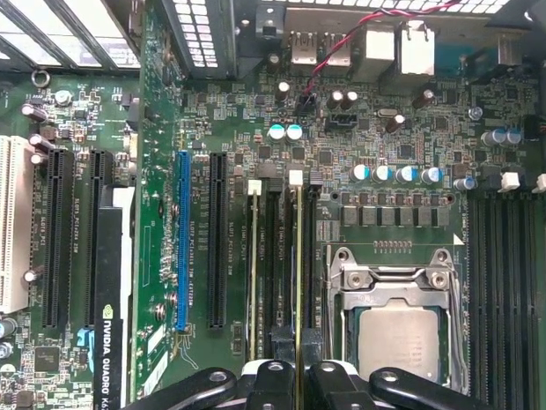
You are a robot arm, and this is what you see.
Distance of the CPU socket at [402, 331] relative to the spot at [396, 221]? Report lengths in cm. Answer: 5.8 centimetres
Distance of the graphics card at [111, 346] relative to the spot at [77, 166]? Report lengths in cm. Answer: 11.0 centimetres
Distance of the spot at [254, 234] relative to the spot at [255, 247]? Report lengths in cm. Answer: 0.8 centimetres
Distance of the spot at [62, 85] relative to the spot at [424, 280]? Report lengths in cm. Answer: 22.2 centimetres
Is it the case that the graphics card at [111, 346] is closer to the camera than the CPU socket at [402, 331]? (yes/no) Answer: yes
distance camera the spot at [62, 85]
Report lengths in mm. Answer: 186 millimetres
